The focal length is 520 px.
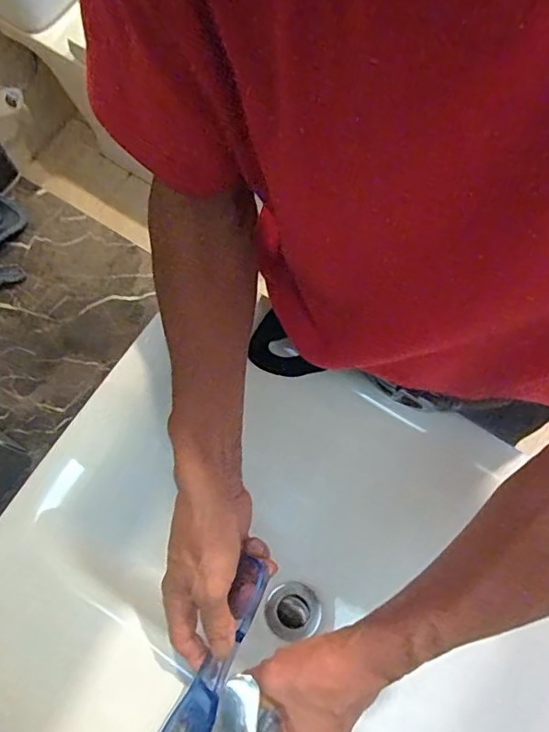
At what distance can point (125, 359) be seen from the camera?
486mm

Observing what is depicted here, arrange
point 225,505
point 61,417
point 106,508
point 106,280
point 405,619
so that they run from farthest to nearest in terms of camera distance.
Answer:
point 106,280, point 61,417, point 106,508, point 225,505, point 405,619

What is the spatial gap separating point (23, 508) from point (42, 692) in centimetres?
15.2

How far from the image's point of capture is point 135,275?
0.614 meters

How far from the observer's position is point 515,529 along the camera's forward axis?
27.6 cm

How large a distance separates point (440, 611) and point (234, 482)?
156 millimetres

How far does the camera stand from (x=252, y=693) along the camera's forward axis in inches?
11.71

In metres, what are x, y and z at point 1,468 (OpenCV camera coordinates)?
(-0.279, 0.105, 0.503)

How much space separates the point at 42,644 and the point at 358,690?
0.885ft

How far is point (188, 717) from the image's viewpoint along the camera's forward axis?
35.6 cm

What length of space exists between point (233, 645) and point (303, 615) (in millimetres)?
199

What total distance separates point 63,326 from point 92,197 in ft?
2.920

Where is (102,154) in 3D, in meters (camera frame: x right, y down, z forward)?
(-0.439, -0.526, 1.340)

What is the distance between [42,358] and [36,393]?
0.138 ft

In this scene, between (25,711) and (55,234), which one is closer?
(25,711)

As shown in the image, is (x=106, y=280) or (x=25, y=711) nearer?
(x=25, y=711)

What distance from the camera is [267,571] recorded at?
37.0 centimetres

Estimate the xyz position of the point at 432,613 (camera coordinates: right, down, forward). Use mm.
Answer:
(92, 146, 296)

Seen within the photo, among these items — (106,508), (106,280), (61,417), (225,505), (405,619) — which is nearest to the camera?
(405,619)

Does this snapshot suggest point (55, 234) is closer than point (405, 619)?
No

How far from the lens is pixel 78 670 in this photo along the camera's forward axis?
1.325 feet

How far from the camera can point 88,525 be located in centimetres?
46.0

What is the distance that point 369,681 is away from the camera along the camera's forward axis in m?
0.309
